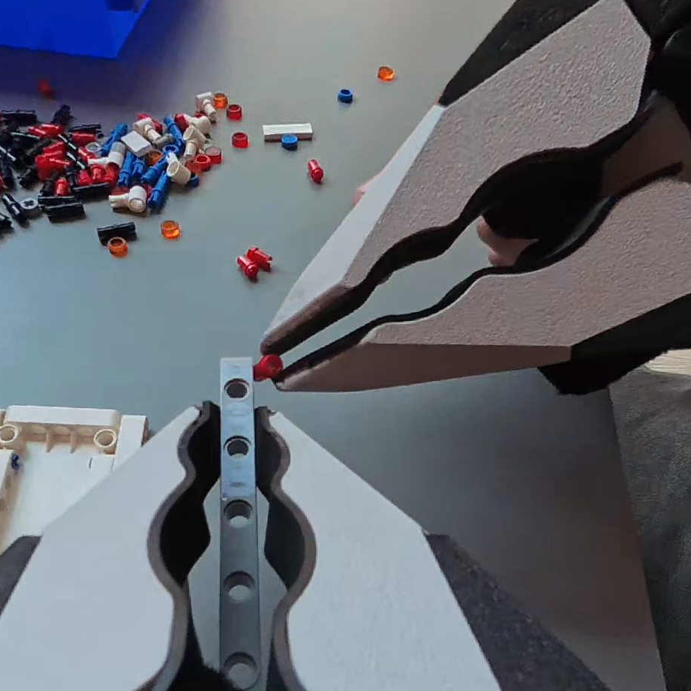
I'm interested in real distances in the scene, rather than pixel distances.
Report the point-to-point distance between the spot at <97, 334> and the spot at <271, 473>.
5.2 in

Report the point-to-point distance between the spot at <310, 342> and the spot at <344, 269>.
3.7 in

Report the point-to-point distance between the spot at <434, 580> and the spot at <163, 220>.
8.8 in

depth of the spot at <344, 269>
5.6 in

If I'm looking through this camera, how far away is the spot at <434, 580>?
3.4 in

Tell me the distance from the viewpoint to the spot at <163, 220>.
10.6 in

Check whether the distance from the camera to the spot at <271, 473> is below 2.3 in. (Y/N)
N

